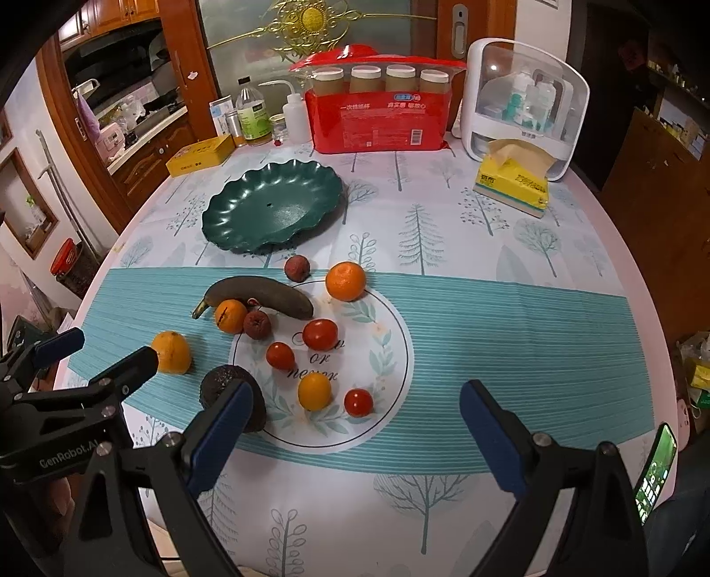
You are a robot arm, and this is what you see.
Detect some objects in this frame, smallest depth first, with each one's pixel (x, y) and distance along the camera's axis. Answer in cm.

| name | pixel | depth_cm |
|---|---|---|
| red tomato | [358, 402] | 23.1 |
| orange fruit | [314, 391] | 23.3 |
| red tomato | [279, 355] | 25.8 |
| red tomato | [321, 334] | 26.4 |
| orange fruit | [230, 315] | 27.5 |
| brown lychee | [257, 324] | 27.6 |
| orange fruit | [345, 281] | 28.9 |
| dark brown banana | [263, 291] | 29.1 |
| brown lychee | [297, 268] | 31.2 |
| yellow tissue pack | [513, 172] | 36.0 |
| red plastic cup package | [358, 98] | 38.8 |
| green scalloped plate | [271, 203] | 41.5 |
| clear plastic bottle | [253, 115] | 50.3 |
| yellow cardboard box | [211, 152] | 51.4 |

